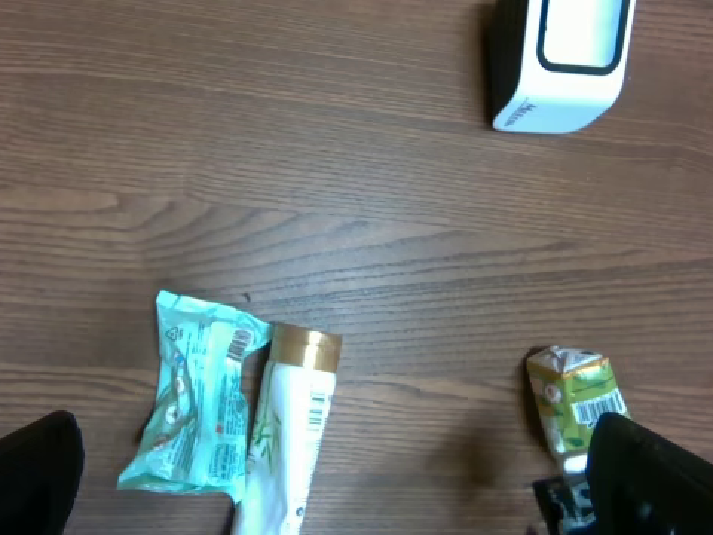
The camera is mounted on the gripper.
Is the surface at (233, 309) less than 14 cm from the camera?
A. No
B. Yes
A.

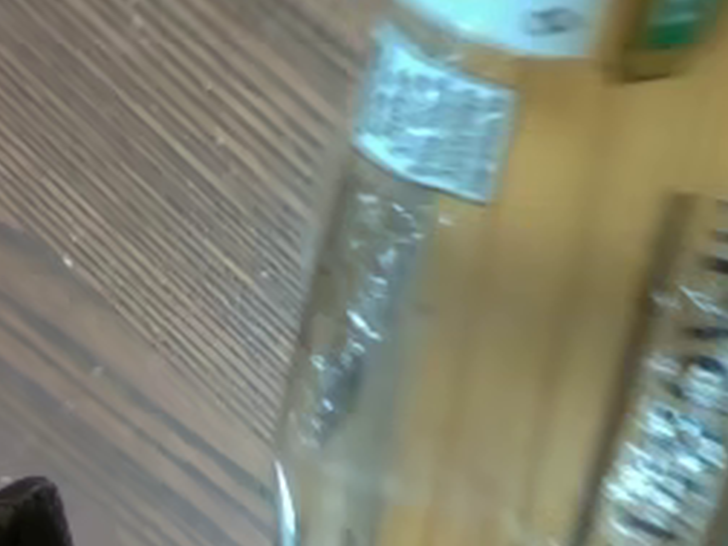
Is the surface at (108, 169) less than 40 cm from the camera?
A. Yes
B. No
A.

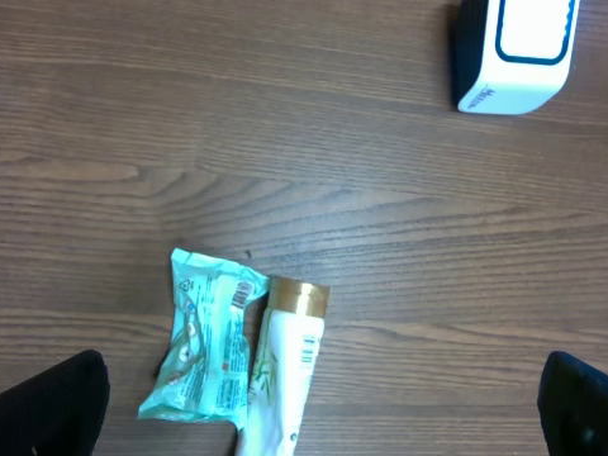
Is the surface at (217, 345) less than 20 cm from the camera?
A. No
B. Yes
A.

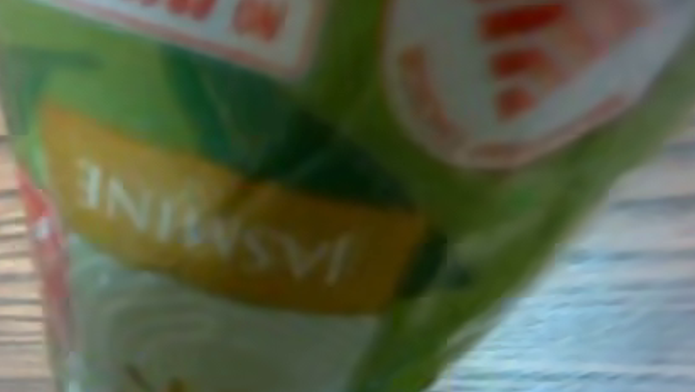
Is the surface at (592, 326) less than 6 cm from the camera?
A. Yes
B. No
B.

